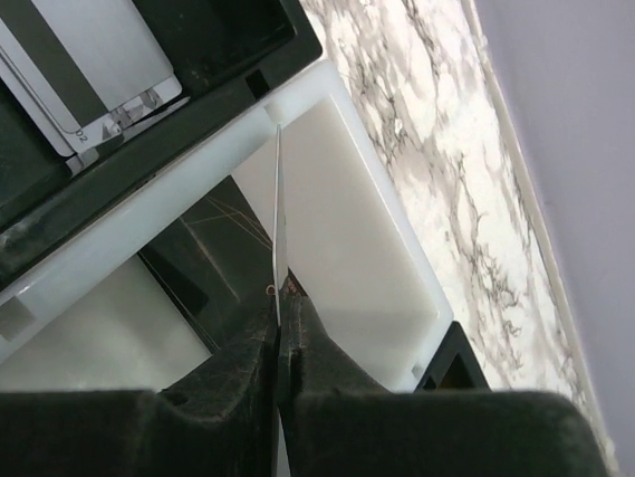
Prompt: Suppose the black card at pixel (205, 259) and the silver striped card at pixel (70, 57) swapped spots. In the image, which side of the silver striped card at pixel (70, 57) would the black card at pixel (205, 259) then be on: left or right?
Response: left

Prompt: Which direction, right or left, must x grow across the image so that the silver striped card at pixel (70, 57) gets a smaller x than the black card at pixel (205, 259)?
Response: right

